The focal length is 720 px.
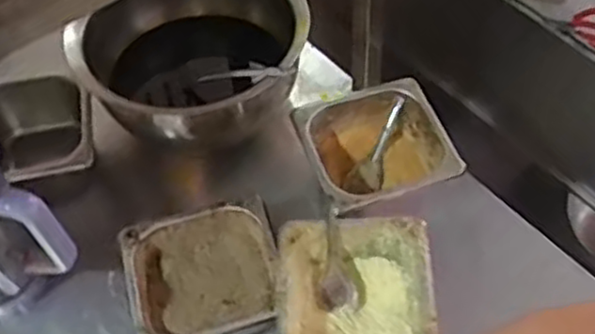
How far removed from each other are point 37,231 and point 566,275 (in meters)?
0.629

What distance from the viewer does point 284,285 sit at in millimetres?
795

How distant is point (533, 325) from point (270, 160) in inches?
28.13

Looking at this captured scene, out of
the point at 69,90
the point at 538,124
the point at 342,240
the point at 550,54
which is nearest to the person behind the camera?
the point at 342,240

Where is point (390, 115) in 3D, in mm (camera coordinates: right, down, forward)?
(124, -69, 949)

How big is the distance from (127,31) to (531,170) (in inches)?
33.00

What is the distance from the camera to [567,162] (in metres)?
1.322

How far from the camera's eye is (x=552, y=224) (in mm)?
1528

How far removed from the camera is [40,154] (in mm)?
1093

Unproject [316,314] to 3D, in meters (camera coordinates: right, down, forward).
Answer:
(0.022, 0.167, 0.825)

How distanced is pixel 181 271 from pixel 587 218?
107.8 centimetres

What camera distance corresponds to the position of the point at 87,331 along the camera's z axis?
91.1cm

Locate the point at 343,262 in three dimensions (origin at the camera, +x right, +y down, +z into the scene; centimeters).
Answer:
(5.5, 11.1, 85.2)

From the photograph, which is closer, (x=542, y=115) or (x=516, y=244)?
(x=516, y=244)

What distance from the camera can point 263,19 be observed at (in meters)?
1.073

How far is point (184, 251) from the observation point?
905 millimetres

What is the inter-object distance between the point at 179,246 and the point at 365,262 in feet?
0.751

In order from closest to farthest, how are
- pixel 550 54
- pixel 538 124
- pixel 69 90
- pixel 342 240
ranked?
1. pixel 342 240
2. pixel 69 90
3. pixel 550 54
4. pixel 538 124

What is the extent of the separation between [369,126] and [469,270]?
23.2cm

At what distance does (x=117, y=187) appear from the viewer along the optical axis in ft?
3.498

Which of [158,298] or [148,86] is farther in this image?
[148,86]

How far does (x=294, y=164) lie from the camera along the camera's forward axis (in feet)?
3.645

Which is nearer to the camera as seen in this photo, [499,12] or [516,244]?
[516,244]
